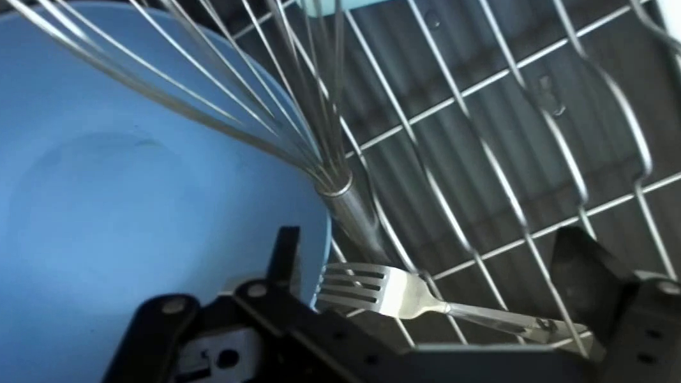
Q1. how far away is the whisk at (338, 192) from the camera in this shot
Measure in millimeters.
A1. 198 millimeters.

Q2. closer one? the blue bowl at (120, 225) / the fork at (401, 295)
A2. The blue bowl.

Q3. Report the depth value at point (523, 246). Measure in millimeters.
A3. 266 millimeters.

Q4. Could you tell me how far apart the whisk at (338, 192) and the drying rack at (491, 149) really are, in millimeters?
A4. 104 millimeters.

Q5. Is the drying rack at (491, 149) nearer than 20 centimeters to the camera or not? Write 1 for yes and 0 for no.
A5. 0

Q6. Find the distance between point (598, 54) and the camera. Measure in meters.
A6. 0.235 meters.

